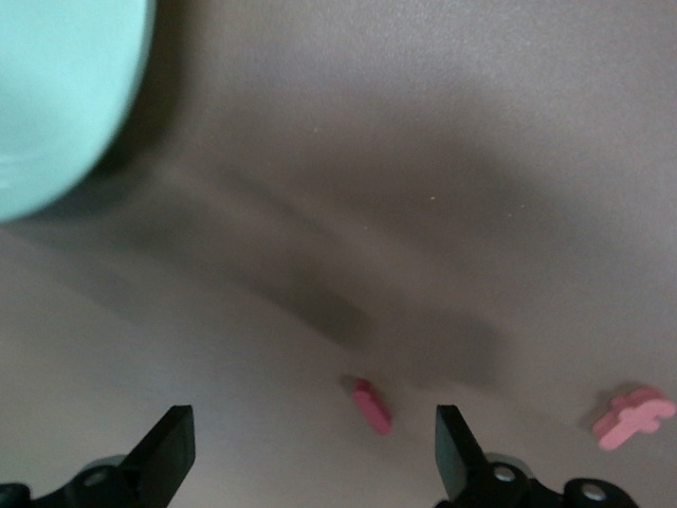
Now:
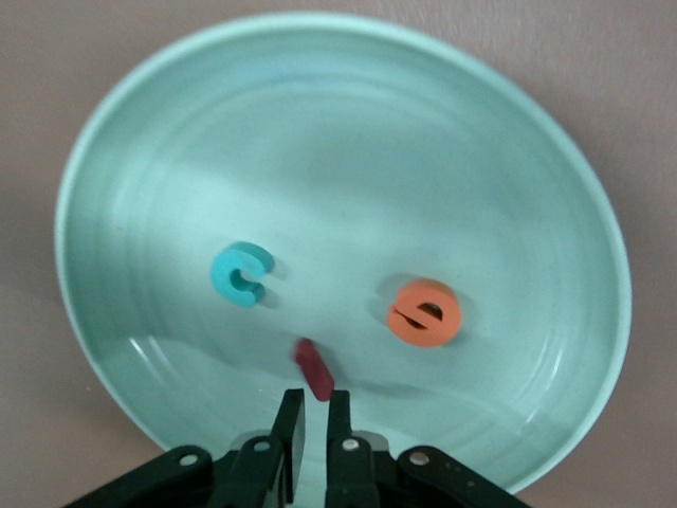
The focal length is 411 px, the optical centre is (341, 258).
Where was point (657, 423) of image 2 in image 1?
[293, 143]
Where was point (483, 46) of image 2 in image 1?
out of view
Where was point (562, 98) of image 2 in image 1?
out of view
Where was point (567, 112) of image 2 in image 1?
out of view
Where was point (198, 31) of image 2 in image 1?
out of view
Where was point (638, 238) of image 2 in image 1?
out of view
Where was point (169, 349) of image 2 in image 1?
out of view
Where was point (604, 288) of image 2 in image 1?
out of view
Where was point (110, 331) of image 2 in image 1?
out of view
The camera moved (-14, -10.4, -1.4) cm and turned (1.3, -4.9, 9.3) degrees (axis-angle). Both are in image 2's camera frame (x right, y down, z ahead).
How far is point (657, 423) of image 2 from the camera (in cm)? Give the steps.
Match in image 1: (293, 143)
Lens distortion: small
Without the rotation = (293, 143) rotated by (-1.3, 4.9, -9.3) degrees = (311, 160)
Parallax in x = 311 − 657 = -346 px
Pixels from centre = 311 − 341 = -30 px
Depth = (focal length × move right − pixels from centre × move ahead) ÷ parallax = (411 × (-14) − (-30) × (-1.4)) ÷ (-346) = (-5754 − 42) ÷ (-346) = -5796 ÷ (-346) = 16.8 cm
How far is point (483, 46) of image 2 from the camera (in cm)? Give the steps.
Match in image 1: out of view, so can't triangulate
Estimated depth ≈ 12.1 cm
